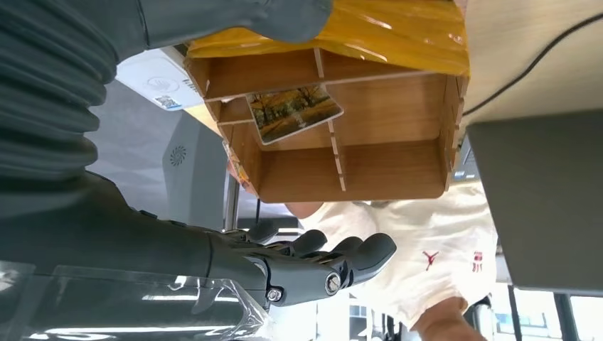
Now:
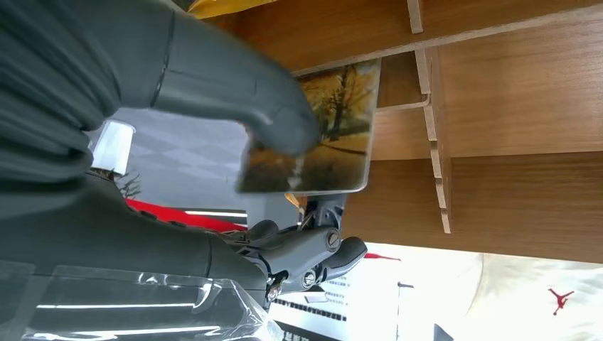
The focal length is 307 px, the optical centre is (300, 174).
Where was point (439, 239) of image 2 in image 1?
[339, 195]
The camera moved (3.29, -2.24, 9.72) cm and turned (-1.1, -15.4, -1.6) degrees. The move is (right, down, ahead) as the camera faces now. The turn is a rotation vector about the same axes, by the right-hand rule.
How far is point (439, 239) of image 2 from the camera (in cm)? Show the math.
In image 1: (339, 195)
Lens distortion: small
Corrected for the turn = (339, 195) rotated by (1.1, 15.4, 1.6) degrees = (427, 193)
Parallax in y = 193 - 239 = -46 px
Pixels from centre = 193 - 174 = 19 px
Depth = (focal length * move down - pixels from centre * move ahead) / parallax = (307 * (-2.24) - 19 * 9.72) / (-46) = (-687.68 - 184.68) / (-46) = -872.36 / (-46) = 19.0 cm
